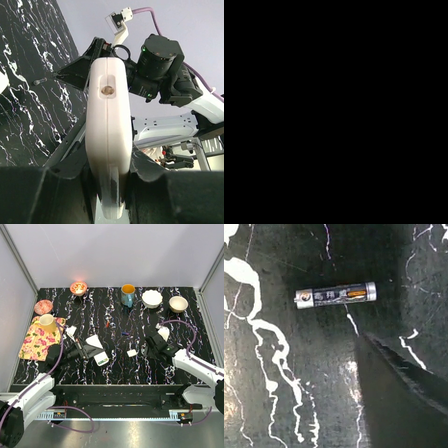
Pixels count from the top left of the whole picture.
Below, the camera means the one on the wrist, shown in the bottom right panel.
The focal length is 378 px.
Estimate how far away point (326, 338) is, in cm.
21.4
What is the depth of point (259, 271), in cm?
20.9
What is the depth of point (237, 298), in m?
0.214
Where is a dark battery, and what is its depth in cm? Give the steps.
Location: (336, 294)
Opposite edges: (294, 300), (376, 291)
Apparent span = √((376 - 294)² + (300 - 291)²) = 82 px
Physical span ≈ 4.4 cm
Distance = focal length × physical span / apparent span = 378 × 4.4 / 82 = 20.3 cm
